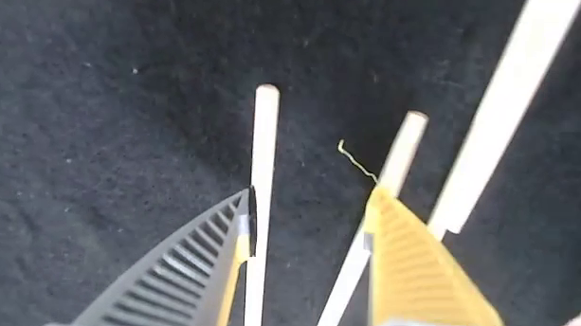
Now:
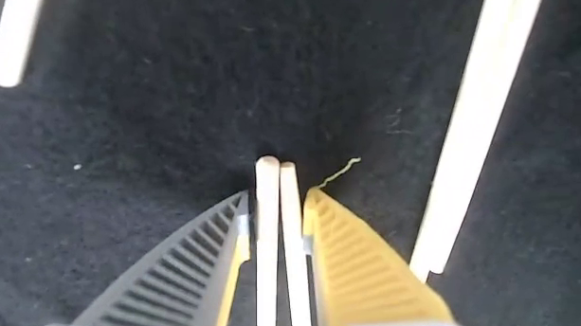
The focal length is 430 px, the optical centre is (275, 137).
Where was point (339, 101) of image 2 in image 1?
[392, 44]
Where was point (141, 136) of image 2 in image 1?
[199, 51]
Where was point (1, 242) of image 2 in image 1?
[45, 139]
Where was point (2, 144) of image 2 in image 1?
[66, 38]
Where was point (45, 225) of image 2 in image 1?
[90, 127]
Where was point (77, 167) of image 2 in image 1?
[133, 71]
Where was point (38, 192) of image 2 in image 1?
[91, 93]
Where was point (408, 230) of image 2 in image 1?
[435, 187]
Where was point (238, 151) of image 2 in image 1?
[289, 79]
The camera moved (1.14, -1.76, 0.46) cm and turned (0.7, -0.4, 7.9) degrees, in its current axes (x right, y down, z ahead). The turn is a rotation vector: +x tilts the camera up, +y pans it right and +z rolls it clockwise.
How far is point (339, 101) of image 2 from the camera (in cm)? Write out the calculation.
Match in image 1: (392, 44)
Lens distortion: small
Corrected for the turn = (392, 44) rotated by (-0.7, 0.4, -7.9) degrees = (381, 34)
Disparity in y = 34 - 101 = -67 px
Pixels from centre = 34 - 137 = -103 px
Depth = (focal length × move down - pixels from centre × move ahead) / disparity = (430 × (-1.76) - (-103) × 0.46) / (-67) = (-756.8 - (-47.38)) / (-67) = -709.42 / (-67) = 10.6 cm
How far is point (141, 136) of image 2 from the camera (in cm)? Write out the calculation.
Match in image 1: (199, 51)
Lens distortion: small
Corrected for the turn = (199, 51) rotated by (-0.7, 0.4, -7.9) degrees = (192, 68)
Disparity in y = 68 - 136 = -68 px
Pixels from centre = 68 - 137 = -69 px
Depth = (focal length × move down - pixels from centre × move ahead) / disparity = (430 × (-1.76) - (-69) × 0.46) / (-68) = (-756.8 - (-31.74)) / (-68) = -725.06 / (-68) = 10.7 cm
